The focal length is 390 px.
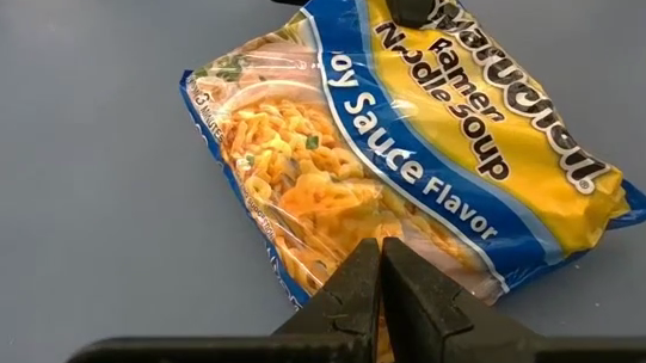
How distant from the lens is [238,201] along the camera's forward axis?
0.462 feet

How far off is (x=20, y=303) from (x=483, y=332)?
143 millimetres

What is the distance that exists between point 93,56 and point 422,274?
20.6cm

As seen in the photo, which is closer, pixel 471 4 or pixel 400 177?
pixel 400 177

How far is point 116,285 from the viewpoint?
12.8 cm

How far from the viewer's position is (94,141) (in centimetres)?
16.9

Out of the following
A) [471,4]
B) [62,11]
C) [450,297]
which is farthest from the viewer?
[62,11]

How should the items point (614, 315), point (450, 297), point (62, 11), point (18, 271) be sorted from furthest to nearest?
point (62, 11), point (18, 271), point (614, 315), point (450, 297)

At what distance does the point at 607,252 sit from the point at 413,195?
64 mm

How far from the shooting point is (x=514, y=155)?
0.113 metres

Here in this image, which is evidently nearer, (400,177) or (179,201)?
(400,177)

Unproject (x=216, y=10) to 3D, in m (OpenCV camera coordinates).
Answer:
(-0.059, -0.095, 0.219)

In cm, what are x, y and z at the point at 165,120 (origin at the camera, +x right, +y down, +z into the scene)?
(-6.8, -2.7, 17.1)

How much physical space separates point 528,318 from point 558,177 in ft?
0.136

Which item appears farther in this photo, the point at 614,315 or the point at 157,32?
the point at 157,32

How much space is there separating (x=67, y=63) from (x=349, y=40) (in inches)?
6.13

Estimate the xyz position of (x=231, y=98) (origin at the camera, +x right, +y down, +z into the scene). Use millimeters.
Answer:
(-31, -28, 134)

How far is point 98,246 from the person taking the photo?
138mm

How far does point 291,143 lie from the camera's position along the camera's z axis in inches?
4.77

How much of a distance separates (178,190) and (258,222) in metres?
0.043

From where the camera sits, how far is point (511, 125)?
0.116m

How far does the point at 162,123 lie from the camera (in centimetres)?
17.1

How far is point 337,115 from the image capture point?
0.124 m
